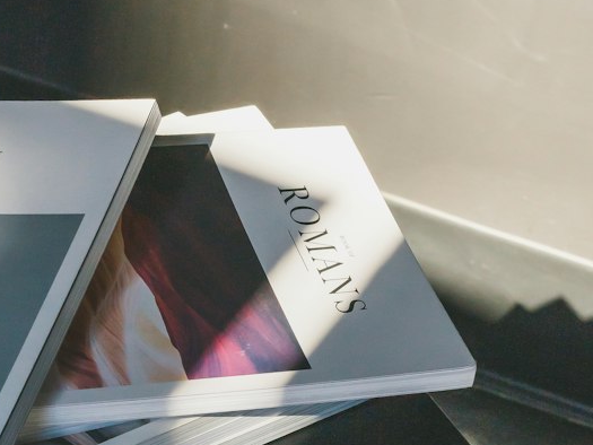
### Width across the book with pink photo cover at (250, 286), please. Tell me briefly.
Best guess: 0.165 m.

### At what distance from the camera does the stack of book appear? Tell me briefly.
Around 0.903 m.

